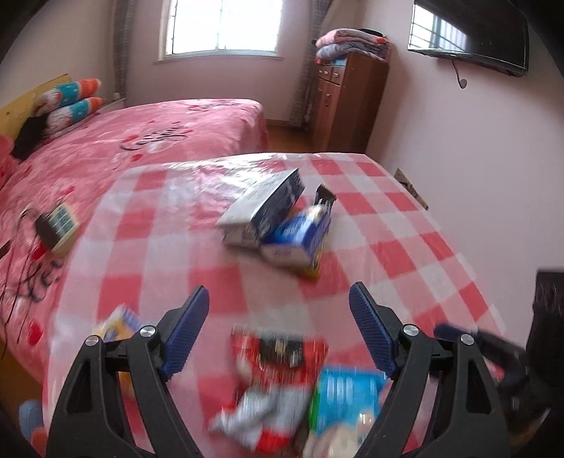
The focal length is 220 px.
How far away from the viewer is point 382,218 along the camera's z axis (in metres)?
0.312

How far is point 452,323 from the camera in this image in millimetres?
183

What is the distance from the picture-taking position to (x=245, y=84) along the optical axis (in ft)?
6.566

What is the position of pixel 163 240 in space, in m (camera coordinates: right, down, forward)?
(-0.140, 0.013, 0.236)

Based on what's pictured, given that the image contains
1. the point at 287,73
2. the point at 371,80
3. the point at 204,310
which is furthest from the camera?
the point at 287,73

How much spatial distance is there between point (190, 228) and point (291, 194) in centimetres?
13.4

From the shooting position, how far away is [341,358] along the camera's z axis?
16.2 cm

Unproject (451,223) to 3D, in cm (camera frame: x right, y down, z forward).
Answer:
(66.9, -2.6, 64.5)

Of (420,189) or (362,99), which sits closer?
(420,189)

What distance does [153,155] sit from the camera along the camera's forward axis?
570 mm

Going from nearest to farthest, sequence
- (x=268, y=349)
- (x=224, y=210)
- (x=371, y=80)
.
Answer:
(x=268, y=349) → (x=224, y=210) → (x=371, y=80)

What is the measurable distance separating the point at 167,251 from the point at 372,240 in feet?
0.855

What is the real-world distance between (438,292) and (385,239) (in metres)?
0.109

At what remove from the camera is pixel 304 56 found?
5.849 feet

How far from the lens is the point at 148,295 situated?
0.601 feet

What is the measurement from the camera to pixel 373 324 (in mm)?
81

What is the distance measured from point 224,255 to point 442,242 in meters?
0.339

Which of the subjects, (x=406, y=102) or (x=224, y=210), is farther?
(x=406, y=102)

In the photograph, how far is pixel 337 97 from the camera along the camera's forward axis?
119.7 centimetres

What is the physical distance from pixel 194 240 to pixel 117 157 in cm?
63.0

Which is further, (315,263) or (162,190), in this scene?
(162,190)

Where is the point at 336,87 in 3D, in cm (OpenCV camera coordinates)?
(39.8, -98.5, 121.5)

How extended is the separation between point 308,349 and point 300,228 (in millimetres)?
116
